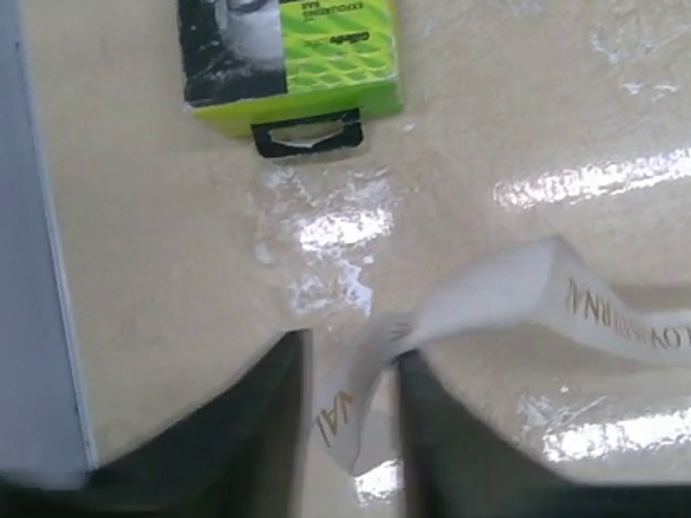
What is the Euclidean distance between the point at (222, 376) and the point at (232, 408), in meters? 0.257 m
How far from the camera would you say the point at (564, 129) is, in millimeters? 323 mm
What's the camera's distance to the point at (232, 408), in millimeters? 96 mm
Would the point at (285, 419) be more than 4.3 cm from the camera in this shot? Yes
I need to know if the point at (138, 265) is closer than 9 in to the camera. No
